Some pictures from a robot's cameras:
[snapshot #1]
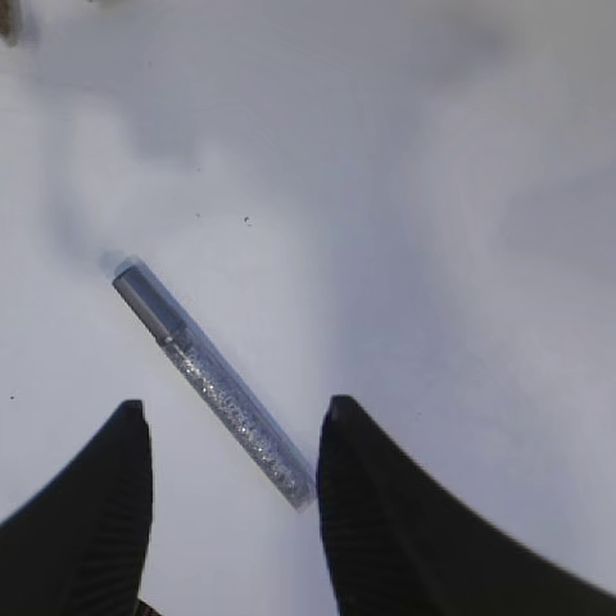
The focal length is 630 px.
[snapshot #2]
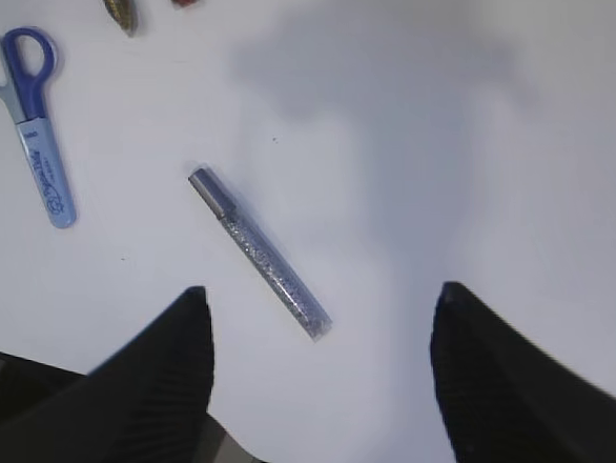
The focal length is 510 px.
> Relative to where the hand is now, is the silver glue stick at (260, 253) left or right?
left
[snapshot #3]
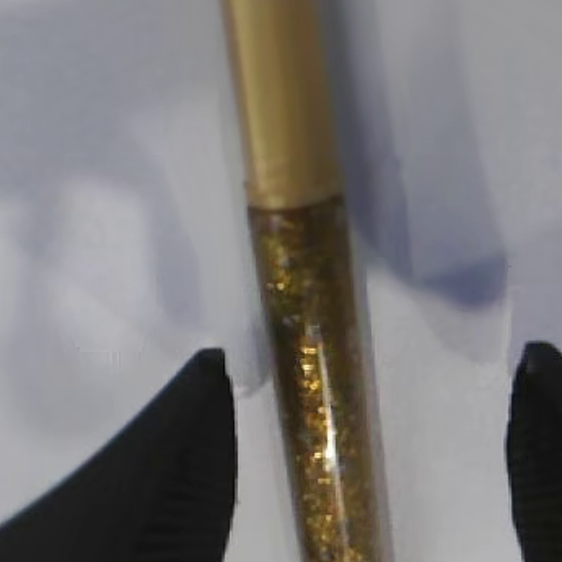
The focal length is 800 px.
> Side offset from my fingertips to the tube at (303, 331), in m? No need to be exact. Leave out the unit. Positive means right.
-0.01
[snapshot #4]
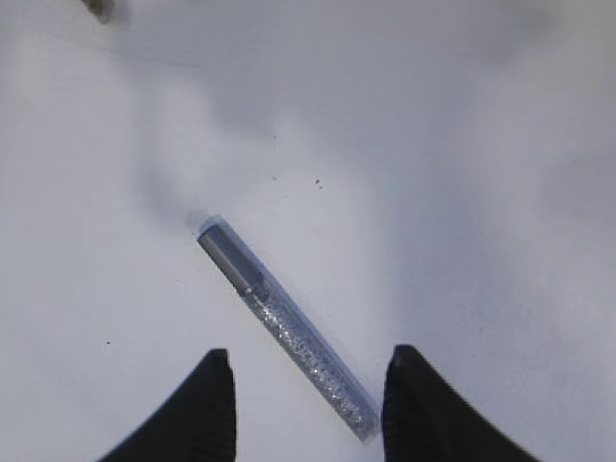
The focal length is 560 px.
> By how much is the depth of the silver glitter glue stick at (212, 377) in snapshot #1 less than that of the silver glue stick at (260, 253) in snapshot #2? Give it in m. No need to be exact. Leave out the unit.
0.06
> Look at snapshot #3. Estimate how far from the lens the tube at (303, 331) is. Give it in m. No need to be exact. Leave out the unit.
0.11
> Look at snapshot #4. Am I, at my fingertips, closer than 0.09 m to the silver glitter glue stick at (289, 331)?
no
